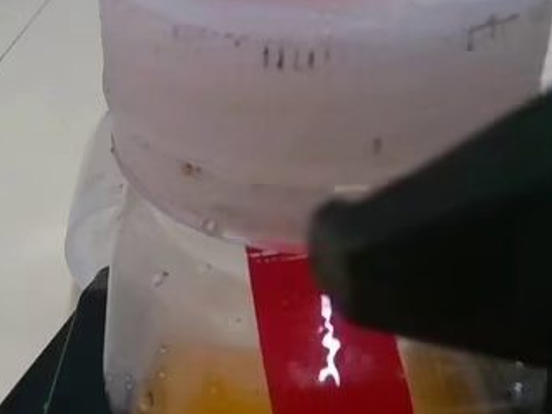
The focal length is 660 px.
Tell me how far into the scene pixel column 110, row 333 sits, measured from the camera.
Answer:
66 millimeters
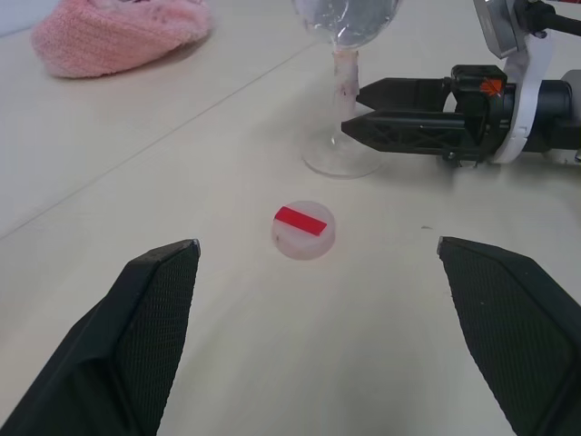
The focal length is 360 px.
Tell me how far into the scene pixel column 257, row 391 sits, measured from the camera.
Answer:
156 millimeters
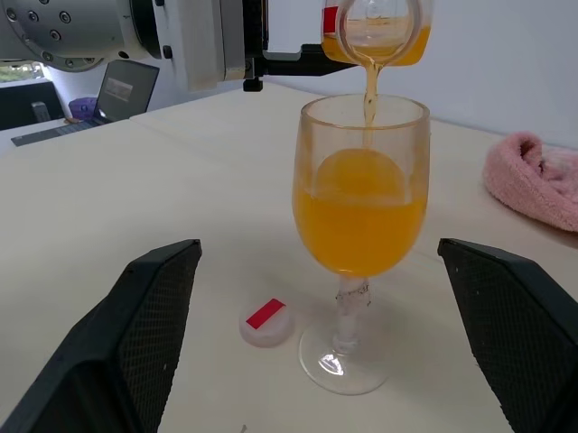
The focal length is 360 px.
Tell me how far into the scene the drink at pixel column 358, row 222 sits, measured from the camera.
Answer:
162 millimeters
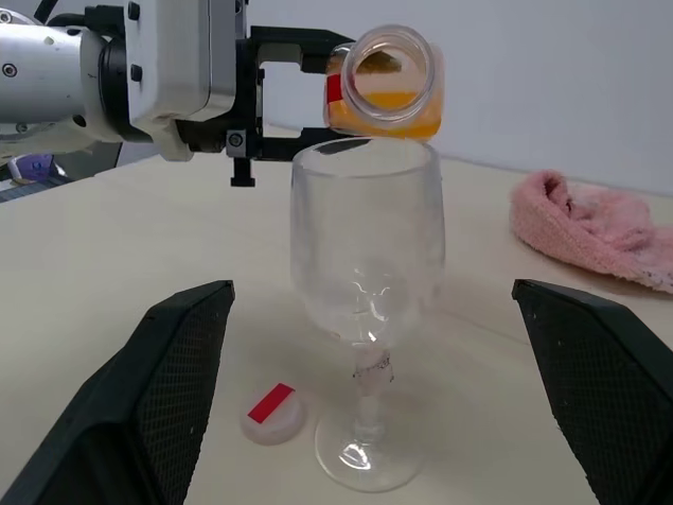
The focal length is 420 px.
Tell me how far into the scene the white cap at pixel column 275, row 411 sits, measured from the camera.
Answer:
246 millimeters
